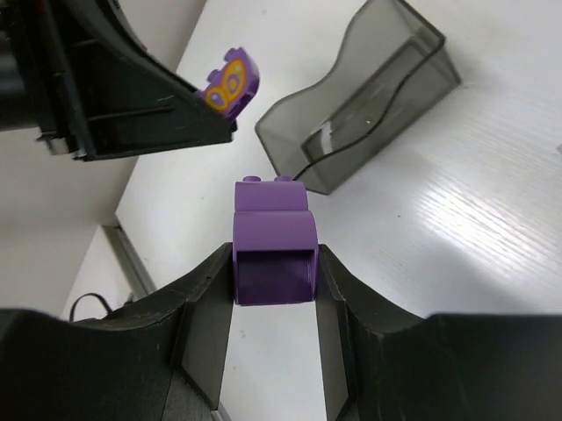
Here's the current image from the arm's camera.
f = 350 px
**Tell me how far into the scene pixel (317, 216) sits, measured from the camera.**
Maybe 344 millimetres.

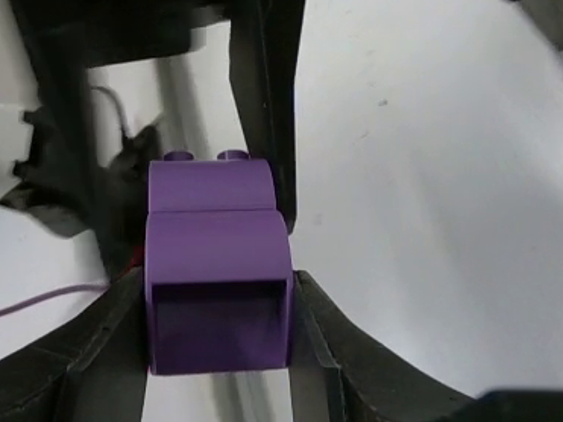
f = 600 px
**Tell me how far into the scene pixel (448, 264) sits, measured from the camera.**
Maybe 354 millimetres.

